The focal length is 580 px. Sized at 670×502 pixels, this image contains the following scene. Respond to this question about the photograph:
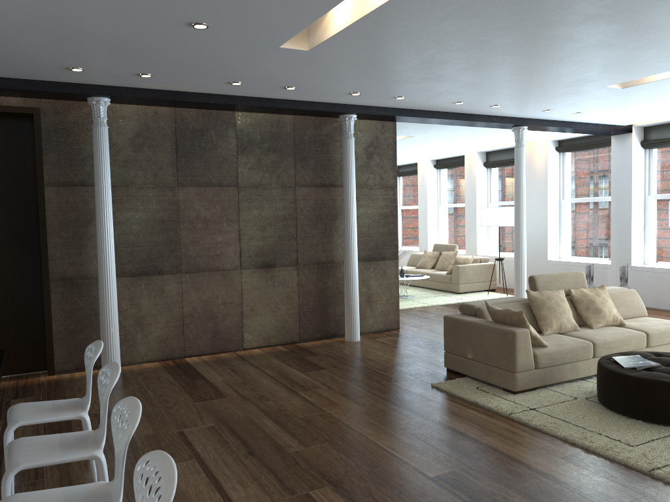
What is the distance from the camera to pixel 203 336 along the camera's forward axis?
271 inches

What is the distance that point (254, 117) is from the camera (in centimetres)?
706

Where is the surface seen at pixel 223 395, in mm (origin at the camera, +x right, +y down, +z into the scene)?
(-1025, 1326, 5333)

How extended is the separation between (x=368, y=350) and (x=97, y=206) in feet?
11.3

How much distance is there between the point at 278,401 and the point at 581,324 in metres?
3.34

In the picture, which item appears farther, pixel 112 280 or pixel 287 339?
pixel 287 339

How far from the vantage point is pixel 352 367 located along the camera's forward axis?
6218 millimetres

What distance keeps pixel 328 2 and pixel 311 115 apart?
140 inches

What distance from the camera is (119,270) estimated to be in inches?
252

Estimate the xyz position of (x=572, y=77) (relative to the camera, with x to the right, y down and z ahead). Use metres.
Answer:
(2.45, -1.80, 6.00)

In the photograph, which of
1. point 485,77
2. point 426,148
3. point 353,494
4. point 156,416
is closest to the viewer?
point 353,494

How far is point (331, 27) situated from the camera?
4452 mm

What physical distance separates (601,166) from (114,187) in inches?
334

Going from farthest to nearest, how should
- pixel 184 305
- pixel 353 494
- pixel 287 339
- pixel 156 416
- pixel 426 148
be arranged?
pixel 426 148 > pixel 287 339 > pixel 184 305 > pixel 156 416 > pixel 353 494

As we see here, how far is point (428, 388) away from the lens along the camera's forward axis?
5.39 meters

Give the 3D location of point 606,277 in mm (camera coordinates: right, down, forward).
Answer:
(4772, 465, 10186)

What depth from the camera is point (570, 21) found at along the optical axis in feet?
13.9

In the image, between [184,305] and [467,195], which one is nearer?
[184,305]

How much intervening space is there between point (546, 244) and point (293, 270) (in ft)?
20.2

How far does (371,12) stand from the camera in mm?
3941

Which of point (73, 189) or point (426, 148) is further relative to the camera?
point (426, 148)

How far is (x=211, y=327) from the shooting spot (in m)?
6.92

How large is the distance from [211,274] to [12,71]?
9.50 ft
